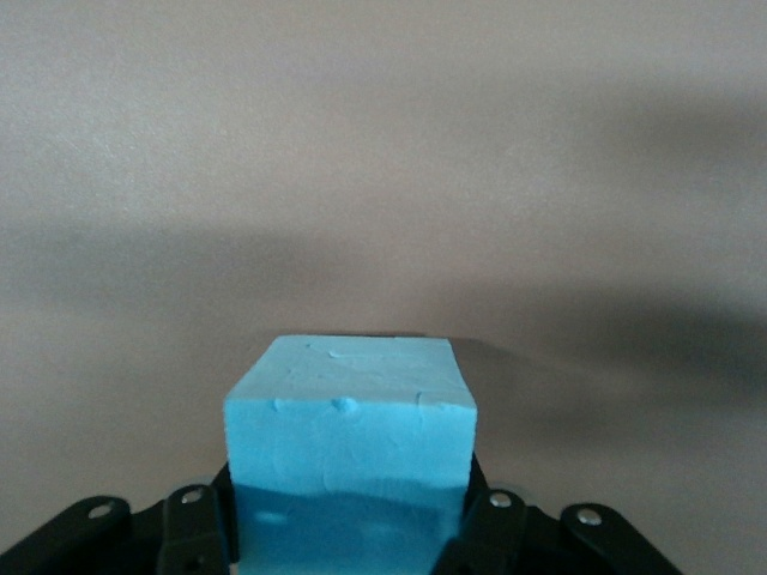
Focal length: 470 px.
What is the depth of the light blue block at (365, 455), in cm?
11.5
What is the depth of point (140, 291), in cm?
18.2
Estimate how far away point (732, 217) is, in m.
0.178
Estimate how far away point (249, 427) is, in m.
0.112
